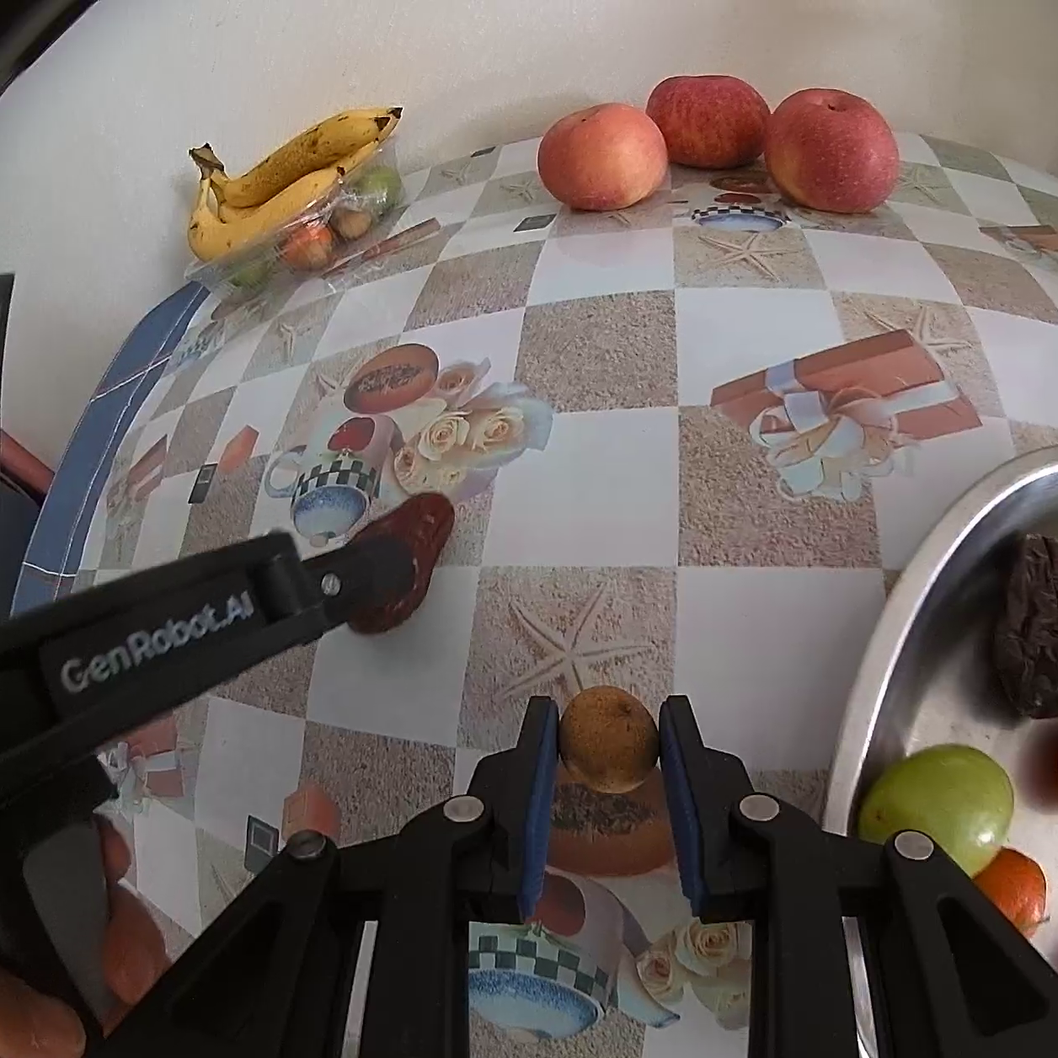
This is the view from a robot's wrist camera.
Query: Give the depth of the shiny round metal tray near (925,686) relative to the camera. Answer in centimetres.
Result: 12.6 cm
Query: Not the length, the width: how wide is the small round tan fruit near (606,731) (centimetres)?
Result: 2.5 cm
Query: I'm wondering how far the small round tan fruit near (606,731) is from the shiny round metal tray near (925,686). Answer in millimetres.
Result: 93 mm
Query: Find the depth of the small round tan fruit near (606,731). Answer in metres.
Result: 0.114 m
